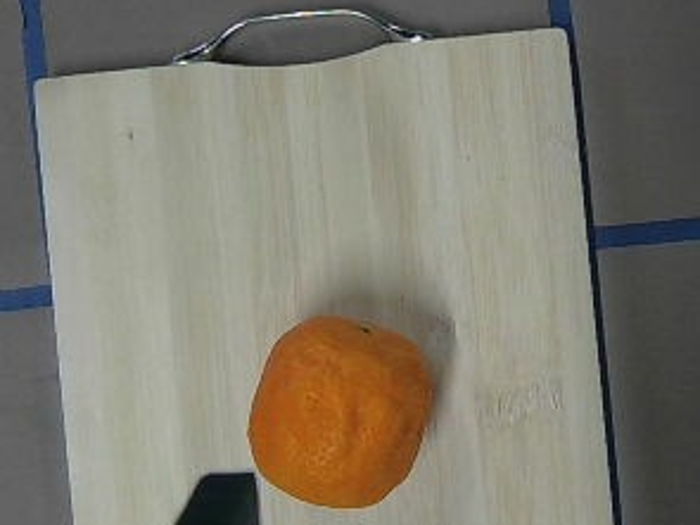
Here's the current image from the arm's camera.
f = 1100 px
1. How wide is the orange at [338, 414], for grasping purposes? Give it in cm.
Approximately 7.1 cm.
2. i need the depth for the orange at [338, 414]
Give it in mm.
428 mm.
